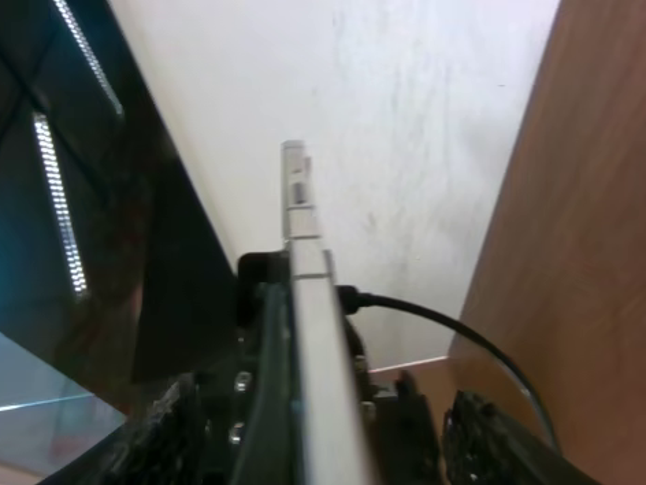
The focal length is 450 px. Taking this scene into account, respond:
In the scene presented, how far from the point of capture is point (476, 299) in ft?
2.45

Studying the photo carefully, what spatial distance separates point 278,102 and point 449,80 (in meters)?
0.17

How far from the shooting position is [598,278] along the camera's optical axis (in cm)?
40.2

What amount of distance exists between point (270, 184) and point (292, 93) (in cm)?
12.8

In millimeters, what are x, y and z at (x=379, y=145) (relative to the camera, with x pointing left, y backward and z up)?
(-66, -509, 111)

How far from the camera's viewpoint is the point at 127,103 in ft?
1.47

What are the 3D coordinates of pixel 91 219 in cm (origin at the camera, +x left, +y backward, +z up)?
(30.0, -57.6, 2.9)

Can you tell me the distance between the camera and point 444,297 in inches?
31.50

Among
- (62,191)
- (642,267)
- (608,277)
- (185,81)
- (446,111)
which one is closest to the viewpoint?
(642,267)

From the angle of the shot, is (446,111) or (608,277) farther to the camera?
(446,111)

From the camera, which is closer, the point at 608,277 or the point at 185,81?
the point at 608,277

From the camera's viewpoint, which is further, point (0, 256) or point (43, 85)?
point (0, 256)

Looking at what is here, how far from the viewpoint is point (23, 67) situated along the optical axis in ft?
1.36

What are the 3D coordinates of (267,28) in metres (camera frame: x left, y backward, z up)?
(0.049, -0.392, 0.190)

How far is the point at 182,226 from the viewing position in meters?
0.60

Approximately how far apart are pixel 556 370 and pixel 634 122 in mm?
299

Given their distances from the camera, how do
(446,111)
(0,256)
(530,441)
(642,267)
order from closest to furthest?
(530,441), (642,267), (446,111), (0,256)

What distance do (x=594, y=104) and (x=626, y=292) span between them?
16.1cm

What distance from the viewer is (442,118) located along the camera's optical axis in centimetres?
48.8

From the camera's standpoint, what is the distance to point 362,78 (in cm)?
43.9

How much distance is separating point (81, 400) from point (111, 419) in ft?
0.40

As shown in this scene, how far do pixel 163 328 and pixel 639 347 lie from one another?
0.71 m

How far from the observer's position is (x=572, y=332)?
46.1 centimetres
